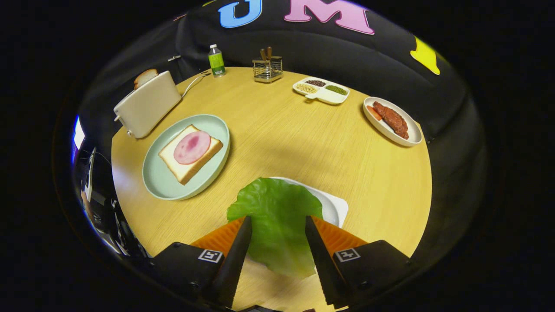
point-to-point distance the spot at pixel (187, 84)–the spot at pixel (267, 150) (mm) = 648
the green plate depth value (mm) = 194
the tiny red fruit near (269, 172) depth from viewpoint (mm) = No tiny red fruit in view
table pixel = (303, 143)
viewer distance to the bread near (193, 170) (mm) = 202
depth reading for the leafy greens (mm) = 155
